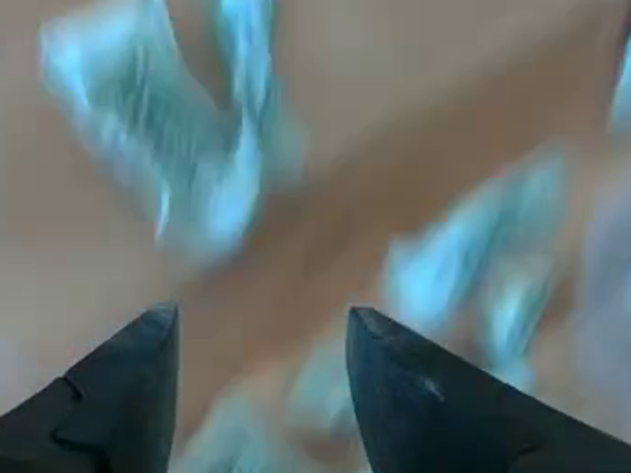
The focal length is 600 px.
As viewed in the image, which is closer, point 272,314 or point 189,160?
point 189,160

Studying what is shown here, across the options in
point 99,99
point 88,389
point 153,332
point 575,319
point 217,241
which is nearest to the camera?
point 88,389

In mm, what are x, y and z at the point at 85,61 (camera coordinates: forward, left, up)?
(127, 52, 40)

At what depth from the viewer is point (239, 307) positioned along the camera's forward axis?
0.158 meters

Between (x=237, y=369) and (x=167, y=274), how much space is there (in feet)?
0.114

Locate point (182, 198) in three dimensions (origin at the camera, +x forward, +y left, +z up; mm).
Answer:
(144, 33, 9)

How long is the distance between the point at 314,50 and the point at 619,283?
123mm

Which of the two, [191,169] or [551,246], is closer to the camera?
[191,169]

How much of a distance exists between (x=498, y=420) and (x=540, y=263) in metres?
0.127

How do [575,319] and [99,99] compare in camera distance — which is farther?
[575,319]

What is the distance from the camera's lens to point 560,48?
170mm

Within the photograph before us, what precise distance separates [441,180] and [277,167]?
4.7 cm

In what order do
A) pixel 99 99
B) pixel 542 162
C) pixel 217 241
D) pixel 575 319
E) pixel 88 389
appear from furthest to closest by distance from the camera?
pixel 575 319 > pixel 542 162 > pixel 217 241 > pixel 99 99 > pixel 88 389

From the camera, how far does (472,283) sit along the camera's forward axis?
178 mm

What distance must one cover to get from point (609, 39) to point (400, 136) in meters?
0.064

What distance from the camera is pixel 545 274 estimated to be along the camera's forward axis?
19.0cm

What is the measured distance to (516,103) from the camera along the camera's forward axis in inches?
6.69

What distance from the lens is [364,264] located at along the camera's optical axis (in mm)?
167

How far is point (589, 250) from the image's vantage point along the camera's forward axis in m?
0.193

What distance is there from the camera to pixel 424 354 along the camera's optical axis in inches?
3.50

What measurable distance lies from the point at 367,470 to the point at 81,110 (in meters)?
0.136

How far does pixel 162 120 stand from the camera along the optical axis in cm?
13.6

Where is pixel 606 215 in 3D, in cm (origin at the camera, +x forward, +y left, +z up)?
(19.1, -8.4, 0.6)
